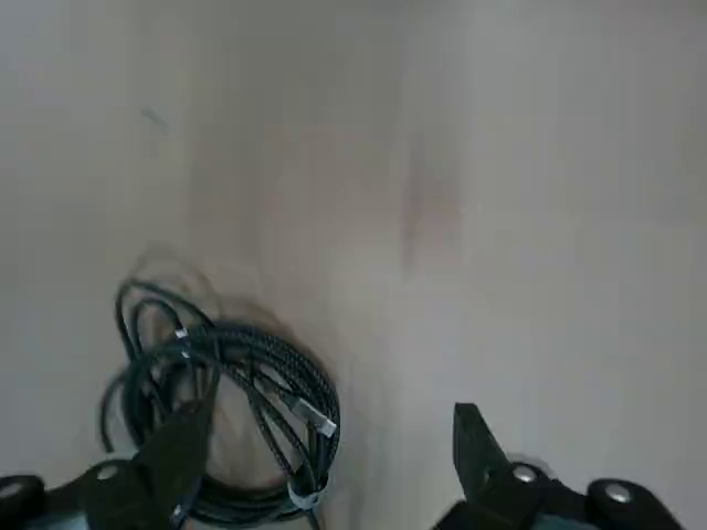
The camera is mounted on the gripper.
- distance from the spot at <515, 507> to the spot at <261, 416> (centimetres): 21.0
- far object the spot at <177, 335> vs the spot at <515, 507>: spot at <177, 335>
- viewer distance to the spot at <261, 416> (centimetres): 26.8
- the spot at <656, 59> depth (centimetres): 22.0
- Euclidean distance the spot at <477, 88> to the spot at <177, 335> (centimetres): 22.7
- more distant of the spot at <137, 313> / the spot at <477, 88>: spot at <137, 313>
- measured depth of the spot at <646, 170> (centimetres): 22.9
